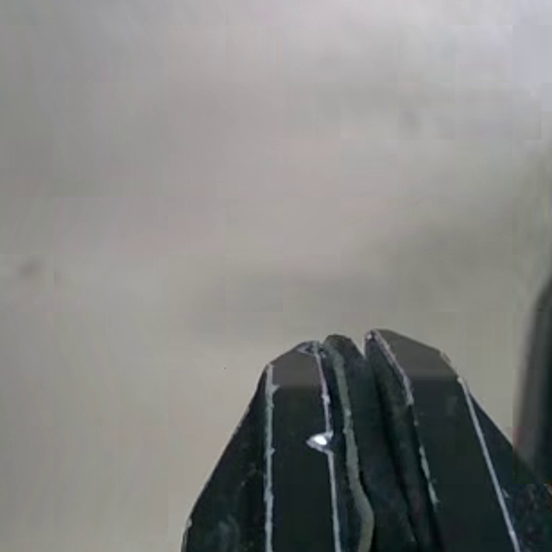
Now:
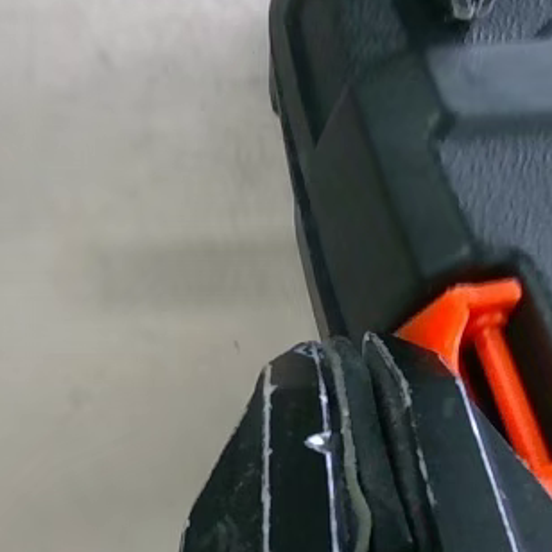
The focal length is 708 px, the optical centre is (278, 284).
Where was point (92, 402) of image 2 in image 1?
hidden
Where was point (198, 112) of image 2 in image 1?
[542, 207]
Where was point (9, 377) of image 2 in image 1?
hidden
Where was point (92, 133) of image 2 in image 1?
[426, 207]
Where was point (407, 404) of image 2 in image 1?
on the gripper
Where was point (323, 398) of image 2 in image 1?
on the gripper
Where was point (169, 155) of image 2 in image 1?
[504, 250]
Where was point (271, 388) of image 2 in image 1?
on the gripper
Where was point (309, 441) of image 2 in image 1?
on the gripper
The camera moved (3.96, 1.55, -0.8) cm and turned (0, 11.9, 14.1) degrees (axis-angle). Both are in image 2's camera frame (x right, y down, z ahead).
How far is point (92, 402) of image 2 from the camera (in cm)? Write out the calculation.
Match in image 1: hidden, so can't triangulate
Depth ~ 14.3 cm
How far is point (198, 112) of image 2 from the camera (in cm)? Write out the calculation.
Match in image 1: (542, 207)
Lens distortion: small
Corrected for the turn = (542, 207) rotated by (0, -11.9, -14.1) degrees = (361, 169)
Parallax in x = 361 - 198 = 163 px
Pixels from centre = 361 - 278 = 83 px
Depth = (focal length * move right - pixels from centre * move ahead) / parallax = (708 * 3.96 - 83 * (-0.8)) / 163 = (2803.68 - (-66.4)) / 163 = 2870.08 / 163 = 17.6 cm
